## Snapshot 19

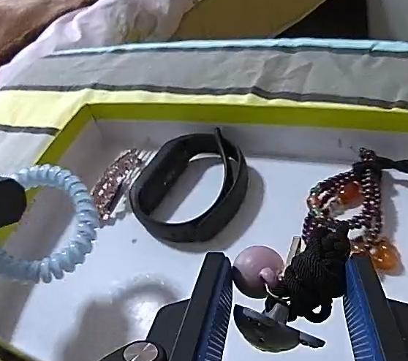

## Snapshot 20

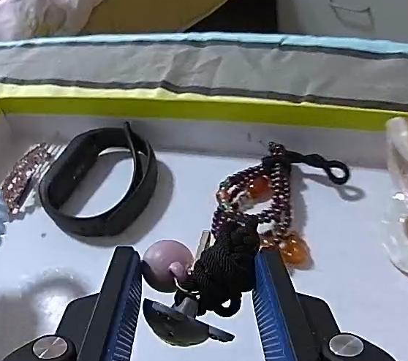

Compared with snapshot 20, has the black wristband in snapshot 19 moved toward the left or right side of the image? right
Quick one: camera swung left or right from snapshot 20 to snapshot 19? left
